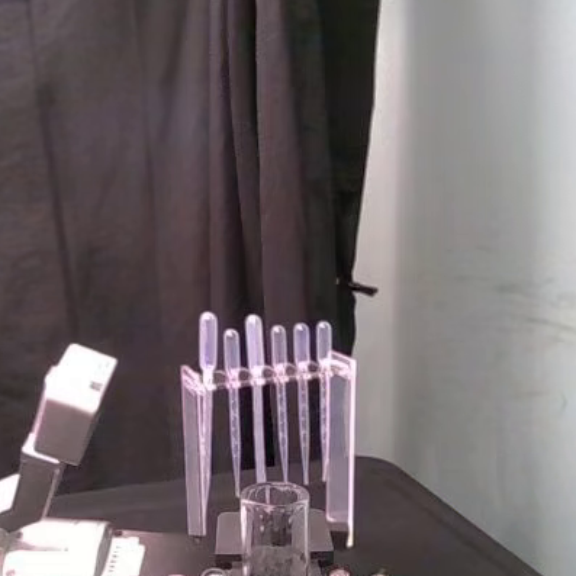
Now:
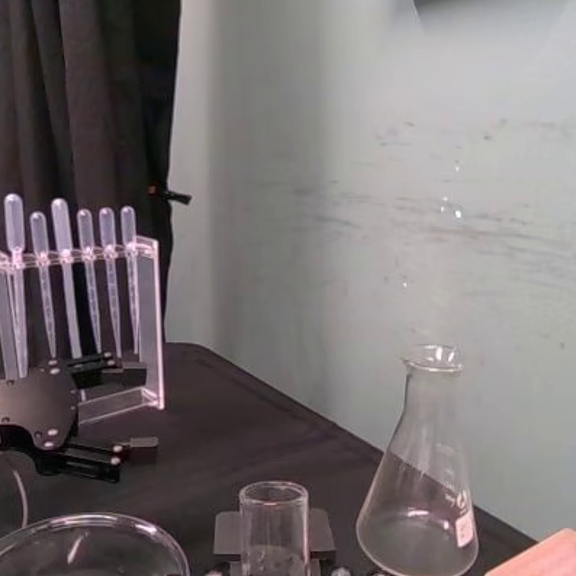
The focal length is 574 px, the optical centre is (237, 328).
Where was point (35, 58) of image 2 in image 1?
[231, 160]
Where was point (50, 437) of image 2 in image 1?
out of view
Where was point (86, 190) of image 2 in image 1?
[274, 288]
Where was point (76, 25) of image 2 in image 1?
[273, 129]
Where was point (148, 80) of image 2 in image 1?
[338, 173]
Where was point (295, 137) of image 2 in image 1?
[500, 228]
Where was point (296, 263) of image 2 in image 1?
[499, 367]
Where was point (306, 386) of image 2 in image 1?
[508, 510]
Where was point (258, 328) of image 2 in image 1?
[449, 434]
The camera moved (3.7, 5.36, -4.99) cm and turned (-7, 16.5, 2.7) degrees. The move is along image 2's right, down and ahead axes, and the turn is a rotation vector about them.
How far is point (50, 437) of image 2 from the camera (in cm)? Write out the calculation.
In image 1: out of view, so can't triangulate
Estimated depth ≈ 36.4 cm
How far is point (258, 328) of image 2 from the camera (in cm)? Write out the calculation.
In image 1: (449, 434)
Lens distortion: small
Corrected for the turn = (449, 434) rotated by (7, -16.5, -2.7) degrees = (276, 353)
Disparity in y = 353 − 328 = 25 px
Pixels from centre = 353 − 328 = 25 px
Depth = (focal length × move down − pixels from centre × move ahead) / disparity = (574 × 5.36 − 25 × (-4.99)) / 25 = (3076.64 − (-124.75)) / 25 = 3201.39 / 25 = 128.1 cm
